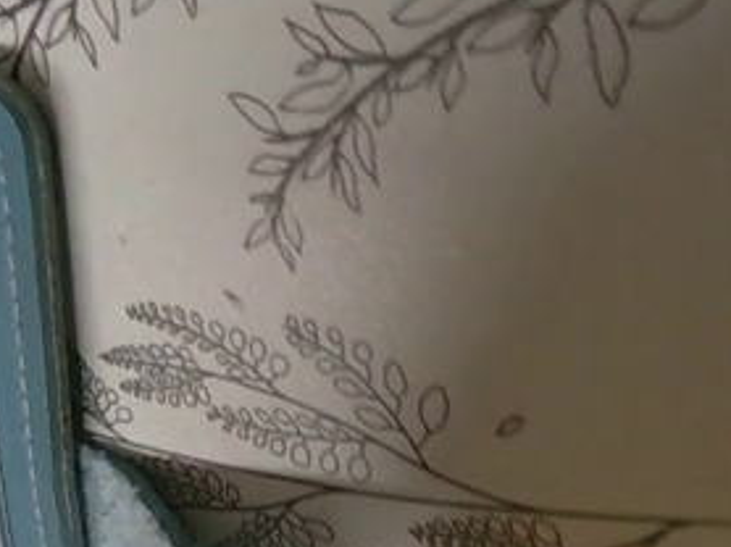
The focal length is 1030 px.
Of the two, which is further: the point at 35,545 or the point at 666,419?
the point at 35,545

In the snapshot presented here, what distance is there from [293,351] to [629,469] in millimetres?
31

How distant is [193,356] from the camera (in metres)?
0.099

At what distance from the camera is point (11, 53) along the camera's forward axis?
0.093 meters

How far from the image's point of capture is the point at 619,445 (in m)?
0.082

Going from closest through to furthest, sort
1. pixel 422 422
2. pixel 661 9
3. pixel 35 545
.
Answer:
pixel 661 9
pixel 422 422
pixel 35 545

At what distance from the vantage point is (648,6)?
6.7 cm

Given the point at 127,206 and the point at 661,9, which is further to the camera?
the point at 127,206

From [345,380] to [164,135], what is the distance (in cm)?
2.7

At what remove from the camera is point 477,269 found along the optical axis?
0.081 metres

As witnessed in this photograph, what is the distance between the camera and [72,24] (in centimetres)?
8.8

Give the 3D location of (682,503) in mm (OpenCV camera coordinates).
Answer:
(25, 18, 81)

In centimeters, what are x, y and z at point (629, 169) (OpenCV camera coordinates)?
(1.8, -0.7, 7.2)

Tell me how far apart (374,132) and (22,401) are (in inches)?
2.02

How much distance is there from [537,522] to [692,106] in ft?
0.126

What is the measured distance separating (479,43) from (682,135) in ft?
0.049

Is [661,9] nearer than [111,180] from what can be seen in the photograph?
Yes

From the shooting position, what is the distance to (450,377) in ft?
0.283

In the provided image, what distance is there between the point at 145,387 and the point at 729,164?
2.41 inches

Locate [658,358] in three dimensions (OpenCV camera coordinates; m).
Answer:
(0.021, 0.006, 0.077)

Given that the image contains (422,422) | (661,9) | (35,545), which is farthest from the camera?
(35,545)

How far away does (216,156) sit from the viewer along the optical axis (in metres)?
0.087

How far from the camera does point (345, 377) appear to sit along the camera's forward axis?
0.300 feet
